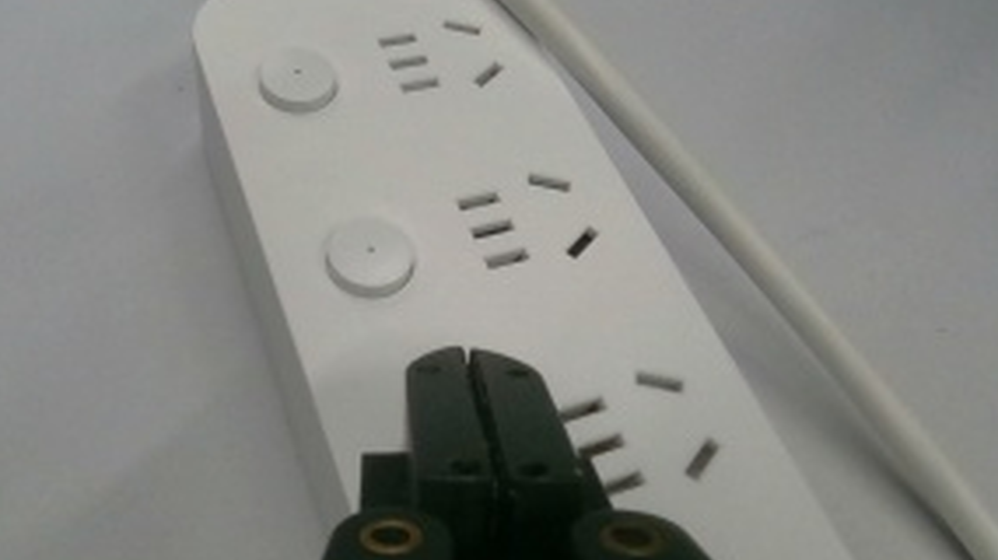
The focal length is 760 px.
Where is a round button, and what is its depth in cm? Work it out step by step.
Location: (369, 250)
Edge pixels: (327, 257), (414, 257)
Size in the image = 414 − 327 = 87 px
Physical size ≈ 1.4 cm
Depth = focal length × physical size / size in the image = 760 × 1.4 / 87 = 12.2 cm
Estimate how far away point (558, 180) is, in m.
0.138
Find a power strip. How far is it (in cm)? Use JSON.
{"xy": [435, 222], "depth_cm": 13.1}
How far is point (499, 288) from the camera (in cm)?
12.6
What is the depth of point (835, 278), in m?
0.171
